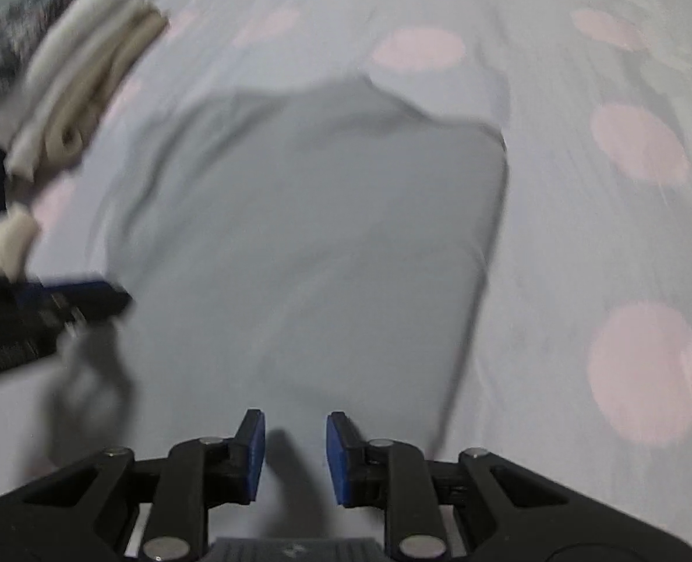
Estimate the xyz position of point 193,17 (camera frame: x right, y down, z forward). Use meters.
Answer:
(-0.183, -0.343, 0.461)

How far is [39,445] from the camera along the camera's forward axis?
230 millimetres

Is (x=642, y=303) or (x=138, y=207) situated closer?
(x=642, y=303)

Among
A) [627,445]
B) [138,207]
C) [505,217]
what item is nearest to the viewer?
[627,445]

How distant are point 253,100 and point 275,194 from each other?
92 mm

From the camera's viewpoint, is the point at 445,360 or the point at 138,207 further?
the point at 138,207

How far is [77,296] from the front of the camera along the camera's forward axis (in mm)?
182

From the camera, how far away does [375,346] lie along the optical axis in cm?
19.4

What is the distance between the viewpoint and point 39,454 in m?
0.227

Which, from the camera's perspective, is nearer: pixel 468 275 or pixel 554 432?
pixel 554 432

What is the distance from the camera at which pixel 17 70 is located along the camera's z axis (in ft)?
0.972

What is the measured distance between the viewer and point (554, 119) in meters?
0.240

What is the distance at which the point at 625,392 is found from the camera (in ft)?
0.530

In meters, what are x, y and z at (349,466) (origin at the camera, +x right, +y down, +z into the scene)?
(0.002, 0.042, 0.094)

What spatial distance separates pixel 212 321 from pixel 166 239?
0.063 metres

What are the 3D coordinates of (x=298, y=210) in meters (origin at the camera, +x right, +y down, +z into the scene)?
(-0.025, -0.039, 0.236)

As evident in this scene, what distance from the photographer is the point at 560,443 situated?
160mm

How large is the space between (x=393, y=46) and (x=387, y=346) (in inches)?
9.76

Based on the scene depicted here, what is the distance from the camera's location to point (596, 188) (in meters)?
0.211

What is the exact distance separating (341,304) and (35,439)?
23.6cm

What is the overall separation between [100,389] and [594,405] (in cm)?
26.8

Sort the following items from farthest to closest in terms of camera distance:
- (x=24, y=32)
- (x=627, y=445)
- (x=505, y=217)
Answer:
1. (x=24, y=32)
2. (x=505, y=217)
3. (x=627, y=445)

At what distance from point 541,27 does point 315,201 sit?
0.824 feet
